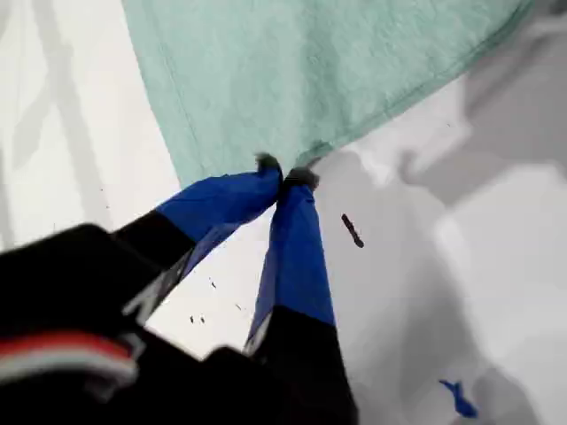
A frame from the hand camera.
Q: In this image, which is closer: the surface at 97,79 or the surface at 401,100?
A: surface at 401,100
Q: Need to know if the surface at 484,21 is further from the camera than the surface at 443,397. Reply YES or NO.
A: NO
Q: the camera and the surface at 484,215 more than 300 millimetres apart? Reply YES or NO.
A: NO
